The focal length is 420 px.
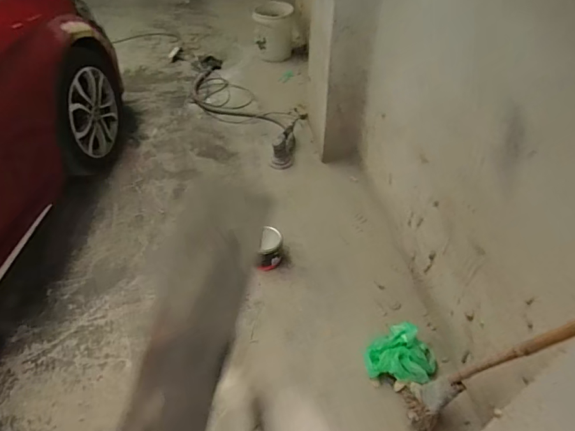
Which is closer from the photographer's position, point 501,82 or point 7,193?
point 501,82

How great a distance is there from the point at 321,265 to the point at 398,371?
0.600 metres

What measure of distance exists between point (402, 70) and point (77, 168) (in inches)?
62.22

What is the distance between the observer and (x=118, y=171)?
7.631ft

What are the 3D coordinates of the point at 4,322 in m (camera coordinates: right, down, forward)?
(-1.274, 0.481, 1.906)

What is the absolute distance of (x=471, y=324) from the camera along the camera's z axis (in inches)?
53.36

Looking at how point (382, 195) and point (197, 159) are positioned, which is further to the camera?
point (197, 159)

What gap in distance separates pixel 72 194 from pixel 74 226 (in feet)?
0.528

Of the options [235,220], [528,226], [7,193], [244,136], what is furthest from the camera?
[244,136]

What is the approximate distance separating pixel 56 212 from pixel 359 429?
1.613 m

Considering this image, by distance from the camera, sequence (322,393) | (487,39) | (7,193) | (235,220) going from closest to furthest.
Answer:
(487,39) < (322,393) < (7,193) < (235,220)

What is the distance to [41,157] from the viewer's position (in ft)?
6.072

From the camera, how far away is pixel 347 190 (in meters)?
2.184

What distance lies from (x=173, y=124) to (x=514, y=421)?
238.0 centimetres

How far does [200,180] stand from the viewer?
2.154 m

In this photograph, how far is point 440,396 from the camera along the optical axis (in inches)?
49.85

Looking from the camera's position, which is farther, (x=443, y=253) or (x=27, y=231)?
(x=27, y=231)

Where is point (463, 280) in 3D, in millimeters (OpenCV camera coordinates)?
(568, 209, 1369)

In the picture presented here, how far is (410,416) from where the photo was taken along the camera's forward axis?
1.369 metres

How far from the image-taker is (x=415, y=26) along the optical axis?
61.48 inches

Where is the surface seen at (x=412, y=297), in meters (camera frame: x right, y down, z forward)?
(0.502, 0.329, 1.697)

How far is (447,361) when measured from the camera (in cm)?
158.3

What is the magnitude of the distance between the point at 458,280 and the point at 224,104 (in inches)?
76.16
